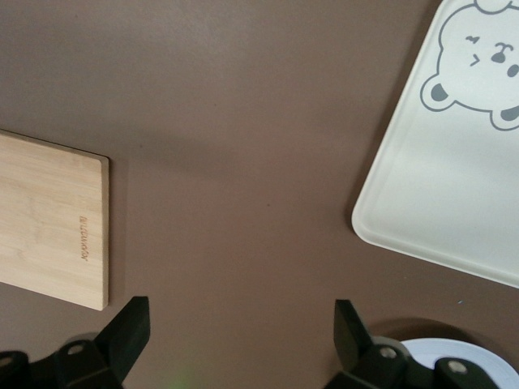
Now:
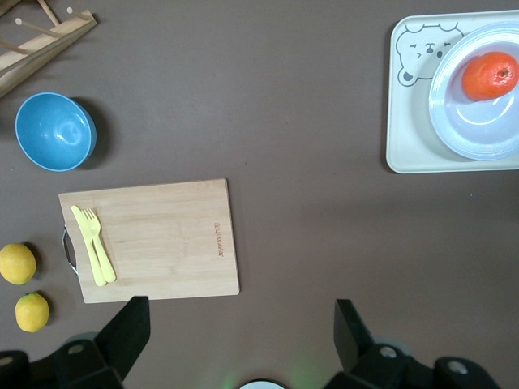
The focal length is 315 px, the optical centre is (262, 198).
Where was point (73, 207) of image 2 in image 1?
out of view
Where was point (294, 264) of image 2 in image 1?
[183, 300]
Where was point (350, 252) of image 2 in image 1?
[261, 312]
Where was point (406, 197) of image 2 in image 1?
[364, 273]
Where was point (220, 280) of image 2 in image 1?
[80, 288]
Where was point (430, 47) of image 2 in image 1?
[502, 51]
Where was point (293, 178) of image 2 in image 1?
[205, 192]
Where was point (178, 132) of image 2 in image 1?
[43, 63]
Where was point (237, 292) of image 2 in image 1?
[101, 308]
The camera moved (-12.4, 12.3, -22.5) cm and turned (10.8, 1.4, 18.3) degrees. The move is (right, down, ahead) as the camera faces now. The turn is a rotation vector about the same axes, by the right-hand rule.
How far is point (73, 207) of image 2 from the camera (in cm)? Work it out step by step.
Match in image 1: out of view, so can't triangulate
Depth by eye ≈ 60.9 cm
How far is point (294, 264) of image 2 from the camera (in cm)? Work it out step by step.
Match in image 1: (183, 300)
Lens distortion: small
Without the rotation = (183, 300) rotated by (-10.8, -1.4, -18.3) degrees = (217, 394)
Shift in y = 394 - 264 = 130 px
Pixels from centre = 394 - 198 = 196 px
Depth = (focal length × move down - pixels from centre × move ahead) / shift = (315 × 12.3 - 196 × (-22.5)) / 130 = (3874.5 - (-4410)) / 130 = 8284.5 / 130 = 63.7 cm
